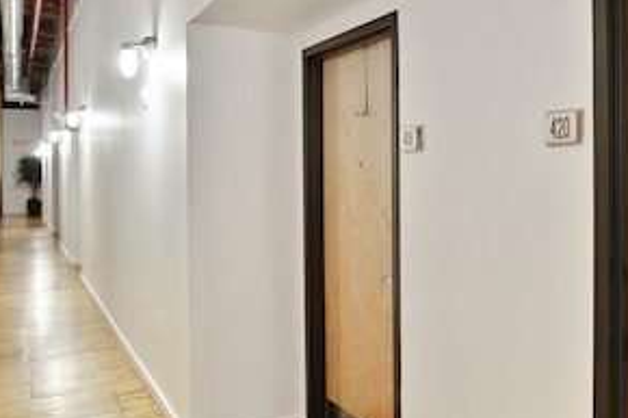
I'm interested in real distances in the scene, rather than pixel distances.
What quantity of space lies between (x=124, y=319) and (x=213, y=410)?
216 cm

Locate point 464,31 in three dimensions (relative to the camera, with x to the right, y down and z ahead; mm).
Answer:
(546, -642, 2105)

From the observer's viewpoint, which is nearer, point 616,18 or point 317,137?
point 616,18

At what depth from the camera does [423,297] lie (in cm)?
245

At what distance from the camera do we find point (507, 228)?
195cm

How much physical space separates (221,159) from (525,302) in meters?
1.95

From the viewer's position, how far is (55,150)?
12.8 metres

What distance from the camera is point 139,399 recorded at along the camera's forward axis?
4.27 m

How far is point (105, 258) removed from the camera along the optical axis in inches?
253

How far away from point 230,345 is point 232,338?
0.03 metres

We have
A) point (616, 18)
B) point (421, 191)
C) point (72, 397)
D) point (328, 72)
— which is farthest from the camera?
point (72, 397)

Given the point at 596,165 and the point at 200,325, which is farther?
the point at 200,325

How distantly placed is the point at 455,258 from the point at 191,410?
1.80m

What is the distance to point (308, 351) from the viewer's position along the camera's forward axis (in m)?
3.47

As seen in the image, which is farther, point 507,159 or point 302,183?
point 302,183

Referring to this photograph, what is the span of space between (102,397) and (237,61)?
7.87 feet

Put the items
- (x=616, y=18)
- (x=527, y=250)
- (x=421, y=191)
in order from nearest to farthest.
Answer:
(x=616, y=18) < (x=527, y=250) < (x=421, y=191)

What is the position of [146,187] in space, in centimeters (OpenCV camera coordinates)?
(-108, -16, 439)

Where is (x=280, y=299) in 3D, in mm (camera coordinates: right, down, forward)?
(-156, 498, 3562)

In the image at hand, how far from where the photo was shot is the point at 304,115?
3.37m

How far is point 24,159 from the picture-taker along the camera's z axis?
1814 centimetres

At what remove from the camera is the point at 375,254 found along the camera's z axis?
291 cm

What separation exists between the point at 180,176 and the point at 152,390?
1.60m
